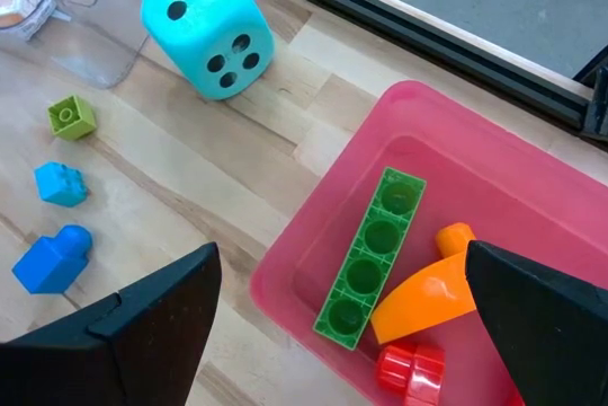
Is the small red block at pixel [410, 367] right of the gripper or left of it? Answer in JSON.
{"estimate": "right"}
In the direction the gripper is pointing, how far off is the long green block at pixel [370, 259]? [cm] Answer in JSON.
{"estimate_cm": 13.0}
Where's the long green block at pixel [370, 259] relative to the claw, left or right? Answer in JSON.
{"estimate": "right"}
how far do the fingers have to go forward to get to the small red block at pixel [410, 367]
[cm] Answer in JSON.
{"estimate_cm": 7.2}
